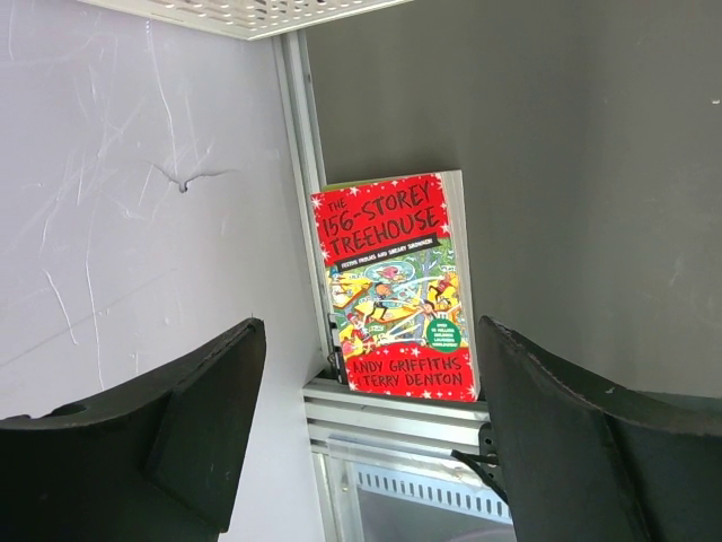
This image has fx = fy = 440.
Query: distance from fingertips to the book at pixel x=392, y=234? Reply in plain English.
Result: 23.6 cm, roughly.
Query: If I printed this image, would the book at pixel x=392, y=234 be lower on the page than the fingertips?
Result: No.
